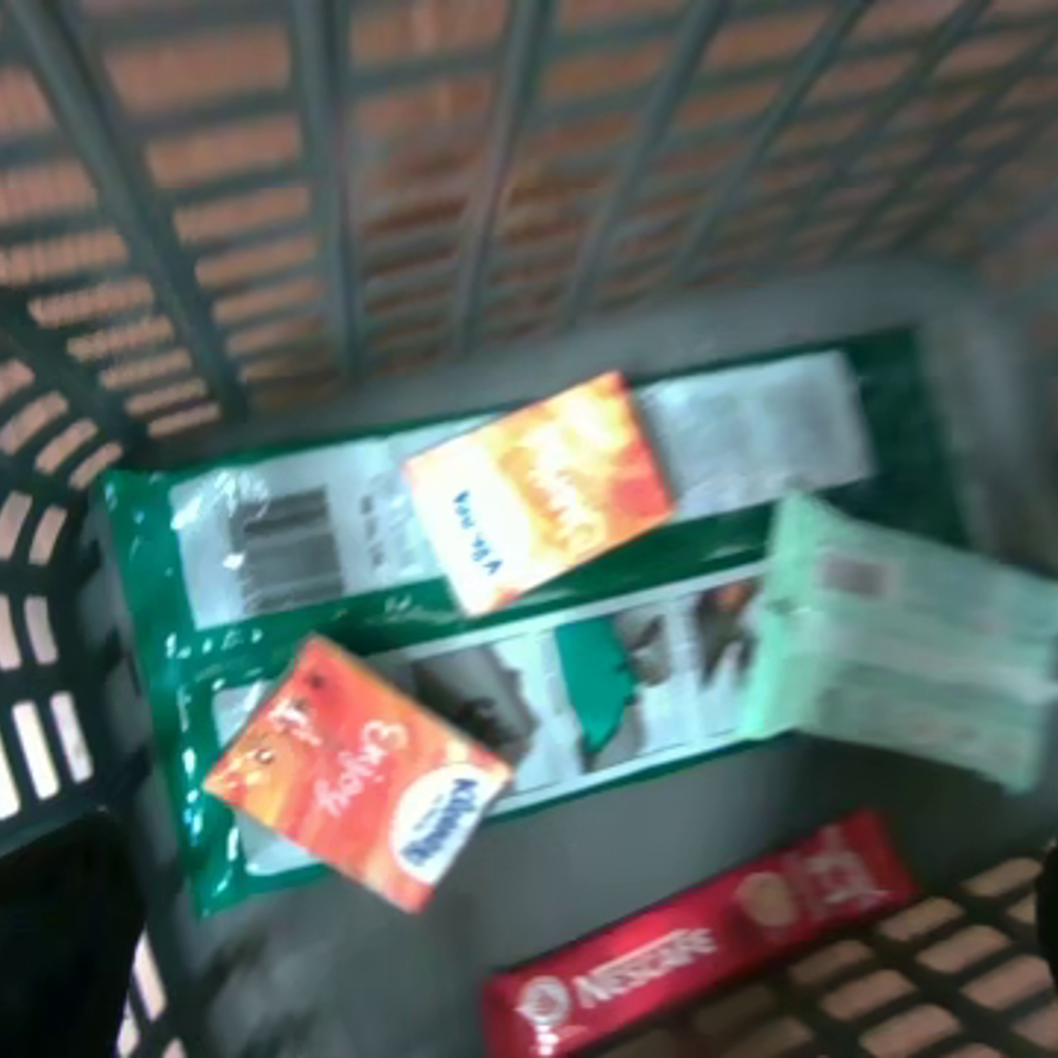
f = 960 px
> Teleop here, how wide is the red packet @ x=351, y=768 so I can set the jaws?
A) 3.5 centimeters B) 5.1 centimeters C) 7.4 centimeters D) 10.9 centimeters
B
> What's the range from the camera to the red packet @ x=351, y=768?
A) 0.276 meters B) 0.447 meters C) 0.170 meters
A
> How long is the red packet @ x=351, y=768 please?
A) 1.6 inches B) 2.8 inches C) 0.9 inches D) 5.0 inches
B
